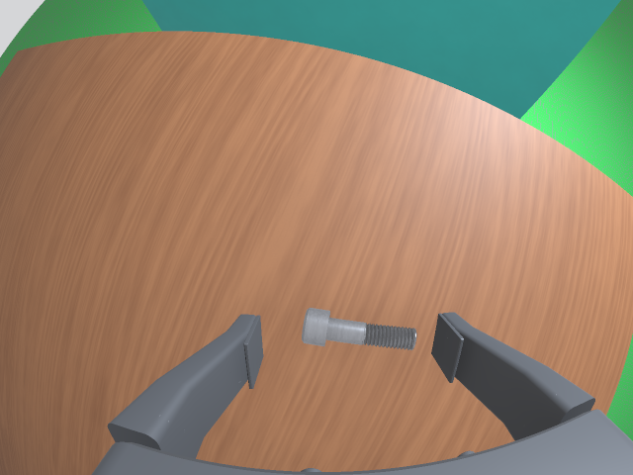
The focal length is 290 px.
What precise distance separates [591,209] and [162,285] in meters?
0.305

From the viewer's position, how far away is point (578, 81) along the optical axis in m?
0.827

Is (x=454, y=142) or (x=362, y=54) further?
(x=362, y=54)

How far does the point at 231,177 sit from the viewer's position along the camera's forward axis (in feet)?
0.562

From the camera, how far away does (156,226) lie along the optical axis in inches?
6.69

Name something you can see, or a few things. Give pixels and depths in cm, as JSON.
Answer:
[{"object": "bolt", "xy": [353, 332], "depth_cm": 13.5}]

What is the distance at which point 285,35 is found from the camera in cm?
58.0

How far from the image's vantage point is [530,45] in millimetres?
333

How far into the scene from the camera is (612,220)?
145 millimetres

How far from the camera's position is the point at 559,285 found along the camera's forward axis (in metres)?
0.143

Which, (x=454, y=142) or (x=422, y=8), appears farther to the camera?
(x=422, y=8)

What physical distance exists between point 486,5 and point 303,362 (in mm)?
553

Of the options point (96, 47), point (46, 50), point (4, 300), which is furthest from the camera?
point (46, 50)

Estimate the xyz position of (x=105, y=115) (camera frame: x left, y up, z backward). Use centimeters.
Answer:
(18.6, 10.8, -19.5)

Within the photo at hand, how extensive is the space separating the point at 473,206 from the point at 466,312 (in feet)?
0.204

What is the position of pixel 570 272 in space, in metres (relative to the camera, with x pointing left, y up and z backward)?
(-0.170, -0.024, -0.143)

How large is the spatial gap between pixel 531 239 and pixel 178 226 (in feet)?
0.730

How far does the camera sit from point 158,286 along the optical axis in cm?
16.3
